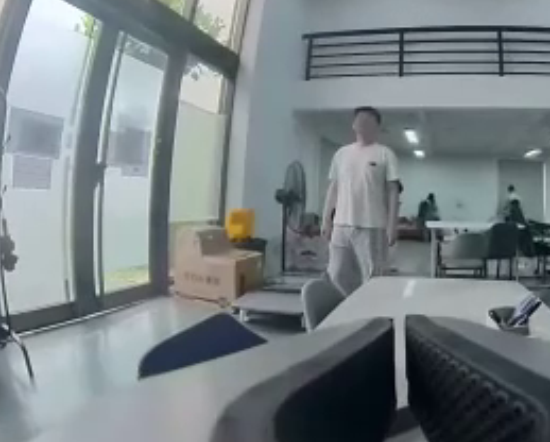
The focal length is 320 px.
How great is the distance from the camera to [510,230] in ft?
8.947

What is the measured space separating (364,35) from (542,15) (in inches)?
109.72

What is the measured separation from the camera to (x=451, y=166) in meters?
5.848

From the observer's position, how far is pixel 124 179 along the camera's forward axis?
2.844m

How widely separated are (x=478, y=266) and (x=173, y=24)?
12.624 feet

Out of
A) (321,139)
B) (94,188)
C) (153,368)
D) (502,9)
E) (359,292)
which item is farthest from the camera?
(321,139)

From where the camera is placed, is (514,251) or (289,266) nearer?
(514,251)

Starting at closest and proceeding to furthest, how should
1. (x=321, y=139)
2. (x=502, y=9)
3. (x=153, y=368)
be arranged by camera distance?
(x=153, y=368)
(x=502, y=9)
(x=321, y=139)

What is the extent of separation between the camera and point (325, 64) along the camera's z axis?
4.513 m

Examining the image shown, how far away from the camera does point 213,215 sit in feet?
12.982

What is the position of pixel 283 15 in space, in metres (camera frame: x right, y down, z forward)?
(-0.040, -2.875, 4.042)

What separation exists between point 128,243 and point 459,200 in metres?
5.794

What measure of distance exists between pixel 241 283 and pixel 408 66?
357.2cm

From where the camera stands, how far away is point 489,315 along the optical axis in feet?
2.076

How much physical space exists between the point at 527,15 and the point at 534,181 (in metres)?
3.543

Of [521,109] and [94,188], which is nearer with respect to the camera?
[94,188]

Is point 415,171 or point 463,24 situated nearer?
point 463,24

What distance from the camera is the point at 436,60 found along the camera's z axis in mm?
3671

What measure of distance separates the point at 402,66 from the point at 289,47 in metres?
1.708

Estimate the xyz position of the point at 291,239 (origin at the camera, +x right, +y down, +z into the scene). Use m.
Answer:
(0.222, 0.247, 4.447)

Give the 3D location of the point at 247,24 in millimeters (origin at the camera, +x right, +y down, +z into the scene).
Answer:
(-495, -2483, 3761)

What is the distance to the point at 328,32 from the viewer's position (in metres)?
4.406

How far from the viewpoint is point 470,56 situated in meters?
3.421
